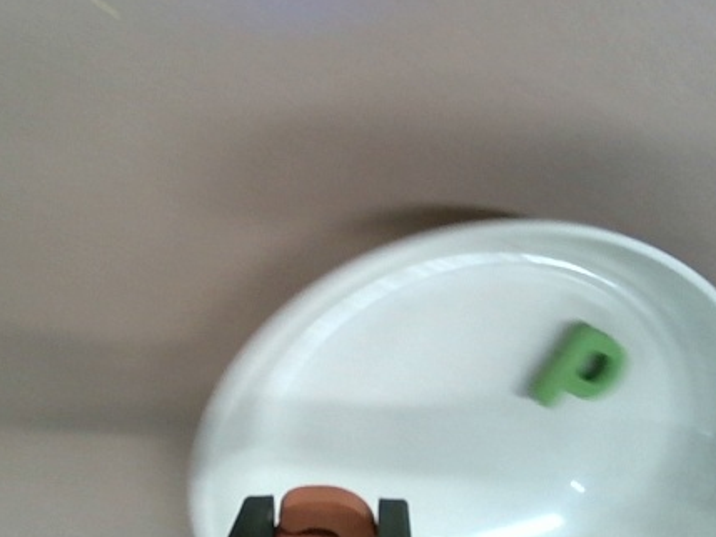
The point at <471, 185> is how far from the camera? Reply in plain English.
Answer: About 202mm.
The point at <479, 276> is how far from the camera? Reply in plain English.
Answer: About 204mm.
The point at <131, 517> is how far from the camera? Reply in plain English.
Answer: About 238mm.
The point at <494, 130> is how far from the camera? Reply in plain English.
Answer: About 197mm.
